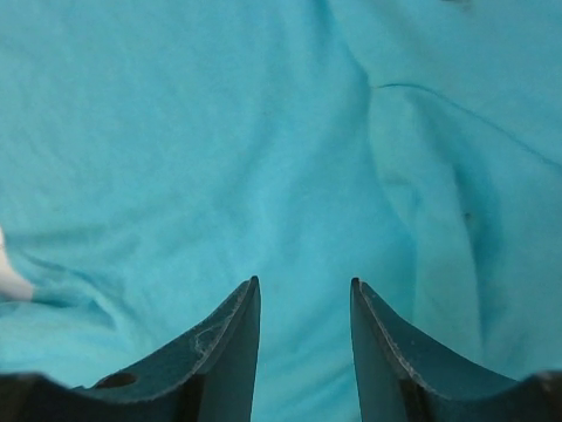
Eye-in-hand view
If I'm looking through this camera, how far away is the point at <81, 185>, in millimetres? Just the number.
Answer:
236
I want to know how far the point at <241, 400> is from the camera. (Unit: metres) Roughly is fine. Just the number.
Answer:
0.11
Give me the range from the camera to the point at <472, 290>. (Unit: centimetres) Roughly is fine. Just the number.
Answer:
18
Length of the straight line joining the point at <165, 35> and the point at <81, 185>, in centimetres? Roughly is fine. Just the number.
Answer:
9
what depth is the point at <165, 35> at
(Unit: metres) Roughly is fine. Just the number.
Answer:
0.21
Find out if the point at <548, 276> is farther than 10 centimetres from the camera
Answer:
Yes
